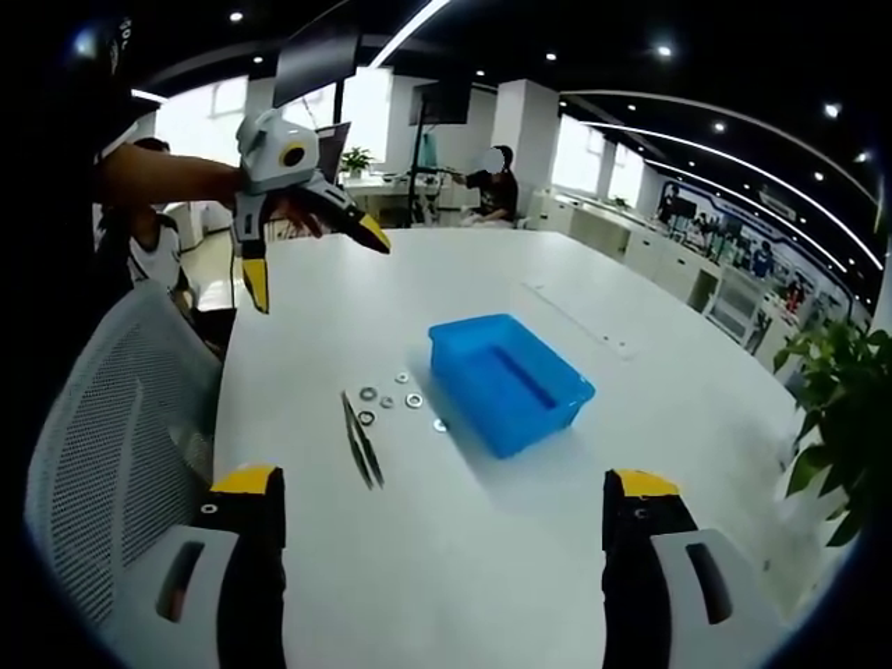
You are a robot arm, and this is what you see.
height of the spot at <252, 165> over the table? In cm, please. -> 24.1 cm
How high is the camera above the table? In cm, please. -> 23.9 cm
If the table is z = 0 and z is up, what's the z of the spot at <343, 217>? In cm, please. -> 17.3 cm
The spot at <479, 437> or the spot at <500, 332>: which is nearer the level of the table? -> The spot at <479, 437>
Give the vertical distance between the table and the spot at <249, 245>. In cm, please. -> 16.8 cm
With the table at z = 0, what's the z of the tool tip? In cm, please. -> 11.7 cm
